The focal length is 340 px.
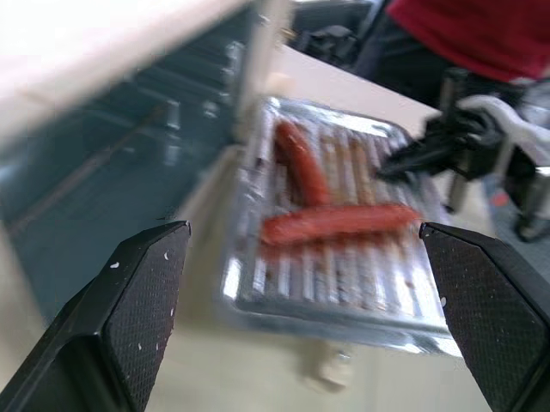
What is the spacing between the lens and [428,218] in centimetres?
24.4

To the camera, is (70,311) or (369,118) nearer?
(70,311)

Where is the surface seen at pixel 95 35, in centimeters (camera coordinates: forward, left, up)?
(9.5, 5.0, 4.8)

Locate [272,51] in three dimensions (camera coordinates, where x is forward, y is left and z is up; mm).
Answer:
(300, 2, 138)

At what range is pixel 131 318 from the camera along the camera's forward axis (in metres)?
0.065

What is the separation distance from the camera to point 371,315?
0.581 ft

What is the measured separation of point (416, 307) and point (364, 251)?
4.4 cm

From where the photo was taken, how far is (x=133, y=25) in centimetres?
10.4

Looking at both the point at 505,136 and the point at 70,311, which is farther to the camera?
the point at 505,136

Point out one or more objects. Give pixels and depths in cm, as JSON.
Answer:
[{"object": "sausage tray", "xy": [344, 283], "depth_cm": 19.0}]

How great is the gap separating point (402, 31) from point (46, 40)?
36.20 inches

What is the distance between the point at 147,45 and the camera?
0.362 feet

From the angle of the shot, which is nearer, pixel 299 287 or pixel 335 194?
pixel 299 287

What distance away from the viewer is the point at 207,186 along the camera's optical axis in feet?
1.022

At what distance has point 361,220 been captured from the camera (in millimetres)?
216

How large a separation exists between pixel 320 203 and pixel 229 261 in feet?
0.254

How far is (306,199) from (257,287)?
0.080 m

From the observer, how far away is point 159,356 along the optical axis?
76 mm
